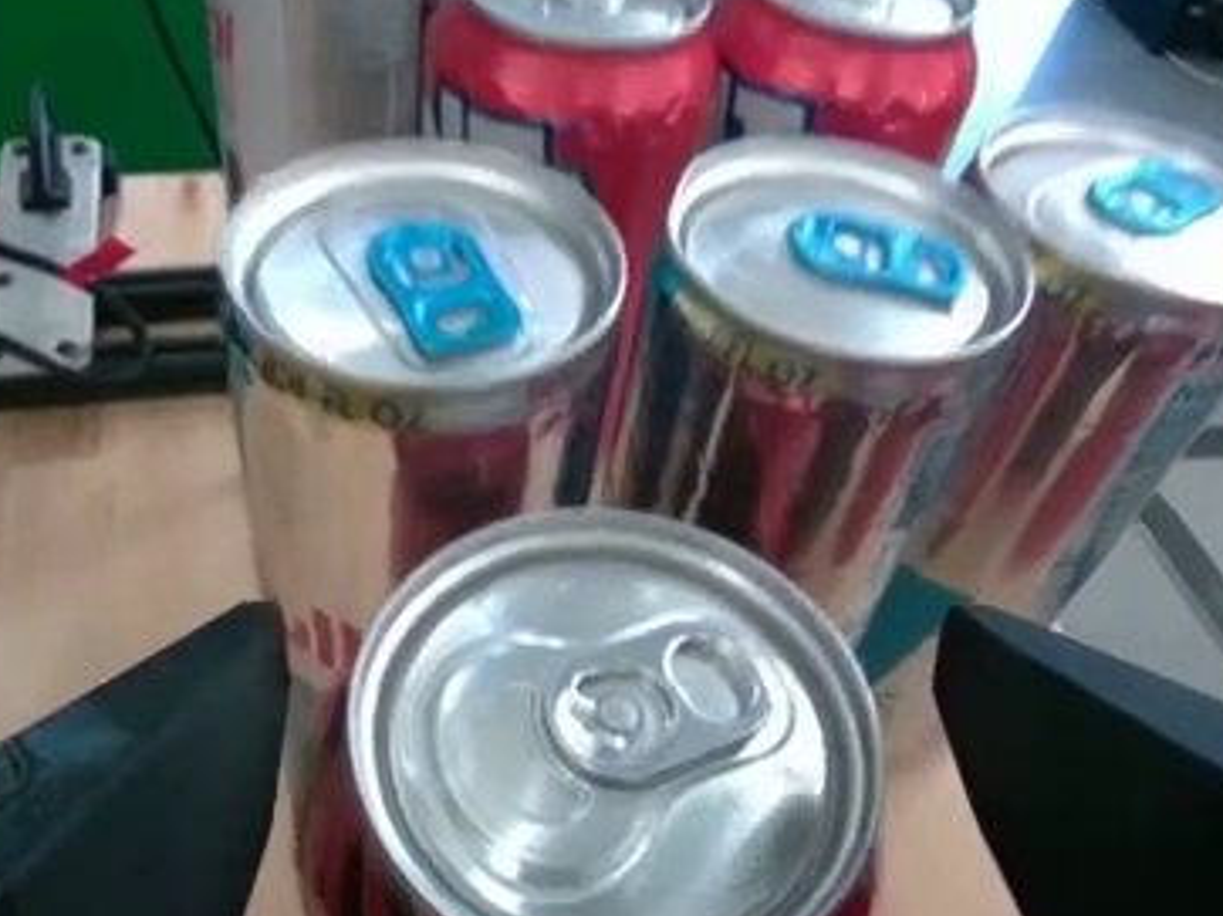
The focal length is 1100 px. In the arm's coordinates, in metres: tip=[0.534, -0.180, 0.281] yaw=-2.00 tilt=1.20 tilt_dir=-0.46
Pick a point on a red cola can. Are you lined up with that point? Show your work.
Red cola can: pixel (596, 772)
Where the gripper would land if lowered straight down: (634, 684)
Gap right in the image: about -0.004 m
Gap up in the image: about -0.010 m
Image right, in the arm's axes = (cos(yaw), sin(yaw)) = (cos(-2.00), sin(-2.00)) = (-0.416, -0.909)
Image up, in the arm's axes = (-sin(yaw), cos(yaw)) = (0.909, -0.416)
Move = gap right * image right + gap up * image up = -0.004 * (-0.416, -0.909) + (-0.010) * (0.909, -0.416) = (-0.007, 0.008) m
Goal = tip + move = (0.534, -0.180) + (-0.007, 0.008) = (0.527, -0.172) m
Length of the move = sqrt((-0.007)^2 + 0.008^2) = 0.011 m
Lined up (within 0.02 m)? 0.011 < 0.02, so yes
